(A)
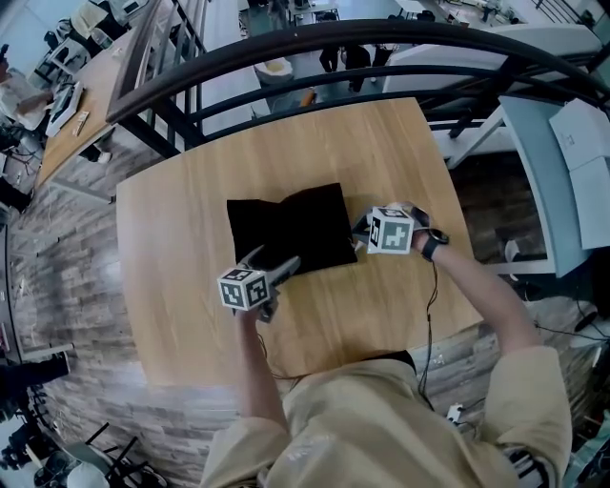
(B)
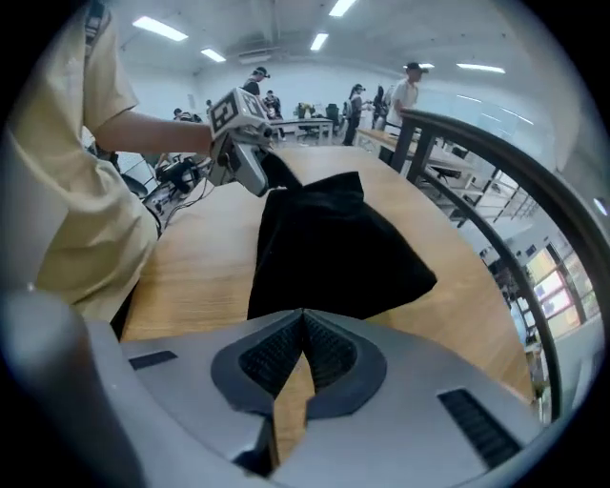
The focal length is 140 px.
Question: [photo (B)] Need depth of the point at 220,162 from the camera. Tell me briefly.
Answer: 18.4 centimetres.

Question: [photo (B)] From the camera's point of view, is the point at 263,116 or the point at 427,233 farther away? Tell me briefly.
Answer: The more distant is the point at 427,233.

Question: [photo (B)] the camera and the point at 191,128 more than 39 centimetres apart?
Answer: No.

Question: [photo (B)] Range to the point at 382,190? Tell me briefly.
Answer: The point at 382,190 sits about 38.4 centimetres away.

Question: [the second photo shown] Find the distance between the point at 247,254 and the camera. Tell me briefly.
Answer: Roughly 25.1 centimetres.

